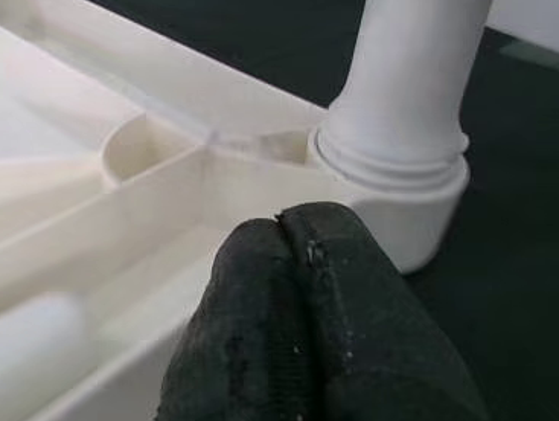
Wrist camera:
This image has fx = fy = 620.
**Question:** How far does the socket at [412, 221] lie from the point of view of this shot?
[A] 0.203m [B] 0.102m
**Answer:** [A]

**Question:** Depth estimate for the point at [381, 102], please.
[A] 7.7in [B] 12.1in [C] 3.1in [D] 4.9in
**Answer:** [A]

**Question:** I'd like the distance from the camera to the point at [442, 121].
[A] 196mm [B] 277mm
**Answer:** [A]

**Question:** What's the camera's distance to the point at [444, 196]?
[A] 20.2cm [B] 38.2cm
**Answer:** [A]

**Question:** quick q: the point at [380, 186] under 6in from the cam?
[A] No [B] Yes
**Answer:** [A]

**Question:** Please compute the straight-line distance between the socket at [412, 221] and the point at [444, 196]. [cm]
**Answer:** 1.3cm

